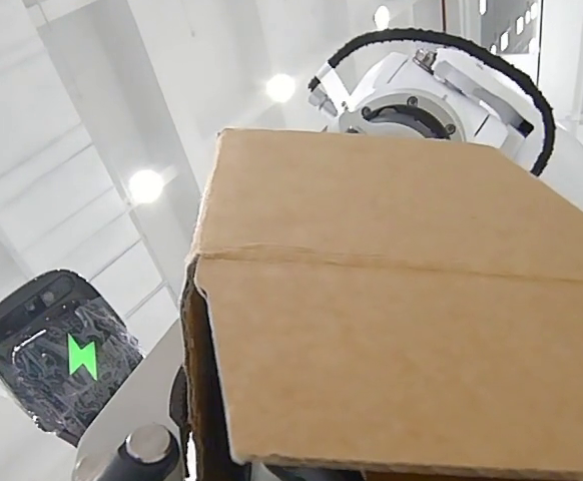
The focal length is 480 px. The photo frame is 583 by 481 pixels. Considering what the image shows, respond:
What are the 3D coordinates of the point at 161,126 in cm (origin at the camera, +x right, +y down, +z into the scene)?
(-118.9, -98.9, 439.8)

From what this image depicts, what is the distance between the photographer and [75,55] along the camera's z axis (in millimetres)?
3968

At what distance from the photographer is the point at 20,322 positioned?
0.47 m

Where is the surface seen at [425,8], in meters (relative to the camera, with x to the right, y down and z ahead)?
(2.028, -3.576, 8.266)

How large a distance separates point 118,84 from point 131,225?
1.25 meters

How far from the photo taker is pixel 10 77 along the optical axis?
326.0cm

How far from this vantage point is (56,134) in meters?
3.51

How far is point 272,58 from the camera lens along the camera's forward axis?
18.536 ft

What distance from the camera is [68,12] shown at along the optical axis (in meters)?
3.83

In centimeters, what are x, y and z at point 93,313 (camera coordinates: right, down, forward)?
(-21.9, 7.8, 50.1)

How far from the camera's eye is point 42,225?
3.46 metres

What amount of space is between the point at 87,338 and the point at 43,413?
0.294ft

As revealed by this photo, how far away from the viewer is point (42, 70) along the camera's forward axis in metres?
3.42

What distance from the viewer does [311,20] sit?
19.904 feet
